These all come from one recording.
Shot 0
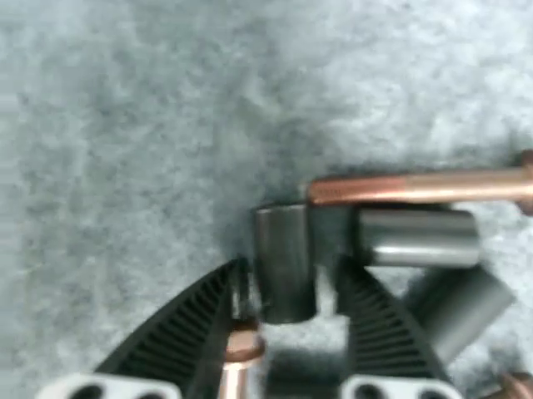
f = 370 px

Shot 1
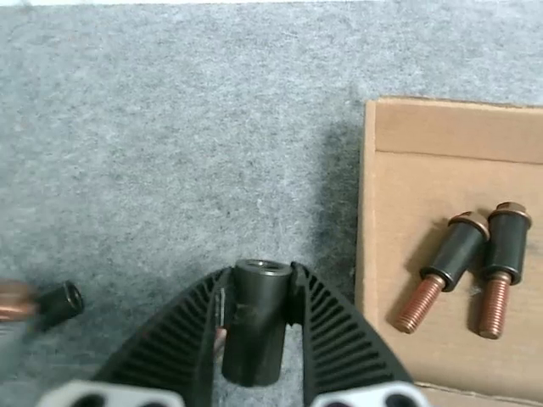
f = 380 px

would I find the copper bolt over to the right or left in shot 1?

Right

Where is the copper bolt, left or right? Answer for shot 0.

Right

